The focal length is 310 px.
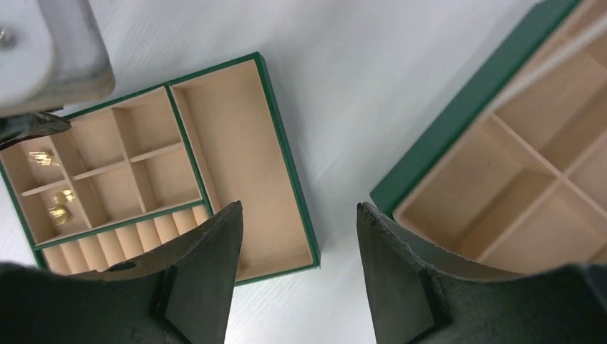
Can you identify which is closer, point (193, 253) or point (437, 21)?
point (193, 253)

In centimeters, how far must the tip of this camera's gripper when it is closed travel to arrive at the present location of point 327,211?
9.4

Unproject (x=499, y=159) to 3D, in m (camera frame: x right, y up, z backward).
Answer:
(0.143, 0.010, -0.221)

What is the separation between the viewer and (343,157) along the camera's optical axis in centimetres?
23.3

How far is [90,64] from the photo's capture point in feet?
0.299

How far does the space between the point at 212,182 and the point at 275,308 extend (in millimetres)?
116

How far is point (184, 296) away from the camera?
0.248 ft

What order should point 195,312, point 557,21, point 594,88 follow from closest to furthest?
point 195,312 → point 557,21 → point 594,88

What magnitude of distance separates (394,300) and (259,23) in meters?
0.207

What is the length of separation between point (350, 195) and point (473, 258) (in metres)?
0.092

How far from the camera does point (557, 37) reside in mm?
155

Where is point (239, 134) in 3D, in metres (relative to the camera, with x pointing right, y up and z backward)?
(-0.048, 0.030, -0.237)

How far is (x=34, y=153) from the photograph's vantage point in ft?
0.816

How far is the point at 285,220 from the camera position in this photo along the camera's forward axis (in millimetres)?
243

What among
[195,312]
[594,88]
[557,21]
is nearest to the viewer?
[195,312]

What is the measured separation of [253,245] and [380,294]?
0.524 feet

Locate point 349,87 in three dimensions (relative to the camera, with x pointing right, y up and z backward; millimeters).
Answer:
(35, 62, -226)

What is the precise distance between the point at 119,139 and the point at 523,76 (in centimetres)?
26.2

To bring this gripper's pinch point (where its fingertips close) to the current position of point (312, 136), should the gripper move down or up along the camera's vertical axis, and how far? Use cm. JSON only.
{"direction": "up", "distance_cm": 4.4}

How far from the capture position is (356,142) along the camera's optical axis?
0.756ft

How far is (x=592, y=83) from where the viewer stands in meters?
0.210

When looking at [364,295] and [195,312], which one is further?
[364,295]

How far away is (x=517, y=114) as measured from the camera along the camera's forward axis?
21.7cm

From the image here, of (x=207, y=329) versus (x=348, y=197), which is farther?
(x=348, y=197)

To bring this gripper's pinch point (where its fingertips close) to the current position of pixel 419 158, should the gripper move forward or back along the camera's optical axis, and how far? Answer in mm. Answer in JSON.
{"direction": "forward", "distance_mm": 42}

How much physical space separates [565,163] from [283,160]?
0.608ft

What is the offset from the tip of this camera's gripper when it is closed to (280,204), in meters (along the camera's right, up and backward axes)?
(-0.015, -0.008, -0.092)
